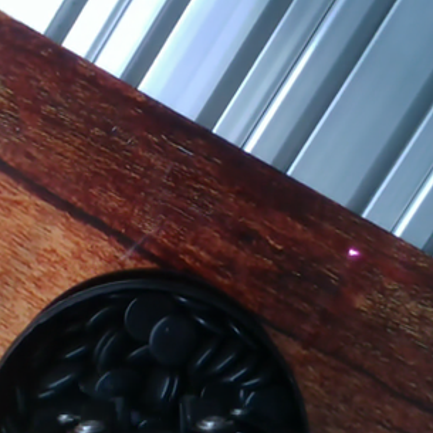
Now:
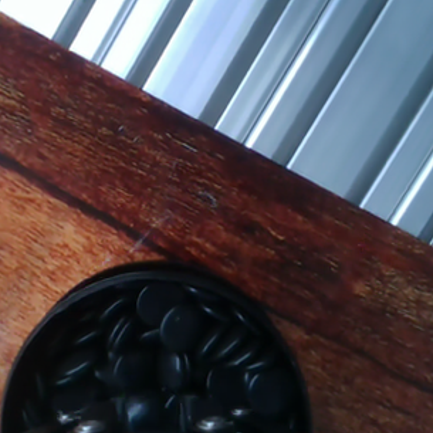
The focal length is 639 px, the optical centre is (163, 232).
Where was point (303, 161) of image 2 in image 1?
[302, 169]
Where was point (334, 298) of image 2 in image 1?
[333, 312]
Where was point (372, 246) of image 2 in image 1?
[374, 258]
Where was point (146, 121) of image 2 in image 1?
[141, 122]
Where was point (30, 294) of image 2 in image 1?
[14, 301]
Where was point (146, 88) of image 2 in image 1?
[142, 88]
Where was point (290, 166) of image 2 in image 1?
[290, 173]
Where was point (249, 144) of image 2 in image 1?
[247, 148]
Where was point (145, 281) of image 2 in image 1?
[135, 291]
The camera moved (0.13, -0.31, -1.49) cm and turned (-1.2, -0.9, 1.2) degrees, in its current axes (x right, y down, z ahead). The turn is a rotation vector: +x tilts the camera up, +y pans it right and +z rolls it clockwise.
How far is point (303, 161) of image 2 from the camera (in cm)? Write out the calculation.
Same point in image 1: (302, 169)
Lens distortion: small
With the camera's turn undone = (302, 169) rotated by (1.2, 0.9, -1.2) degrees = (311, 152)
Shift in y = 152 − 161 = -9 px, too small to triangulate
Depth by eye ≈ 31.1 cm
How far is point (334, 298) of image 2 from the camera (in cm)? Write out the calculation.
Same point in image 1: (333, 312)
Lens distortion: small
With the camera's turn undone = (333, 312) rotated by (1.2, 0.9, -1.2) degrees = (345, 295)
Shift in x = 345 − 334 = 11 px
Pixels from centre = 345 − 163 = 182 px
Depth = (focal length × move right − pixels from centre × move ahead) ÷ shift = (639 × 0.13 − 182 × (-1.49)) ÷ 11 = (83.07 − (-271.18)) ÷ 11 = 354.25 ÷ 11 = 32.2 cm
